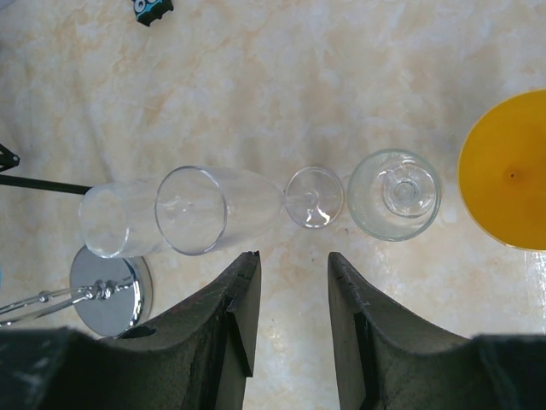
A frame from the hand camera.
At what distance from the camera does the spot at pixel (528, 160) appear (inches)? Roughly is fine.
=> around 8 inches
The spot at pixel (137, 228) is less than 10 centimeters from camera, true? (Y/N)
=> N
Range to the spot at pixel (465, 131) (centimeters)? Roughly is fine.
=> around 33 centimeters
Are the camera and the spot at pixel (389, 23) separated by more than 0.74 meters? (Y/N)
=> N
